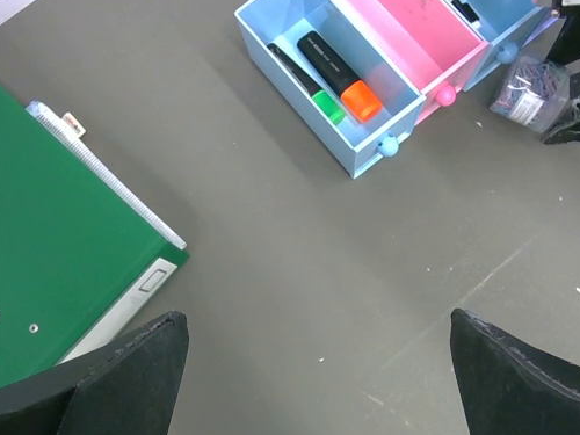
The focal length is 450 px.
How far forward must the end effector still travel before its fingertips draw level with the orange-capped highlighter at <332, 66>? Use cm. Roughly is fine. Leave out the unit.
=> 35
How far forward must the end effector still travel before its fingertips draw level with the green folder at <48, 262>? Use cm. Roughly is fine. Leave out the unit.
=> 14
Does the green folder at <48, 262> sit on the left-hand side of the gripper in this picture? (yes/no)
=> Yes
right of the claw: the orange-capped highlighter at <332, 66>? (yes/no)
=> Yes
